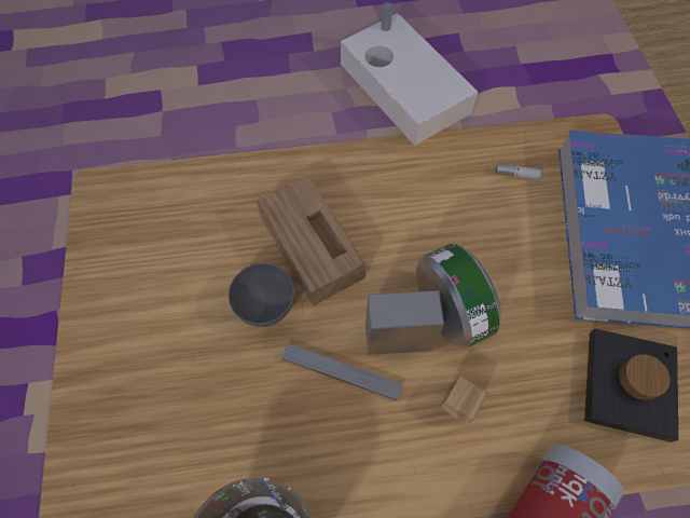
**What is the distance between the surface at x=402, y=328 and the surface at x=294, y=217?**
15 cm

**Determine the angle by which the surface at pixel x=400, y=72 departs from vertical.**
90°

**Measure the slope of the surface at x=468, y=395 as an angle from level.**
0°

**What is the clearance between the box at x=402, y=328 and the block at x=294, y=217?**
4 cm

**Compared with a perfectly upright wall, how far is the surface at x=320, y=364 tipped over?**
89°

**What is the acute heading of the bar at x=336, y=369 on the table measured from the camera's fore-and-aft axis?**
70°

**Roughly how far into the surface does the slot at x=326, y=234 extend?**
1 cm

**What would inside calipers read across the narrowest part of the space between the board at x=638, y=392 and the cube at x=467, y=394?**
9 cm

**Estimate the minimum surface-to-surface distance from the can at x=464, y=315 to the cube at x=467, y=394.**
2 cm

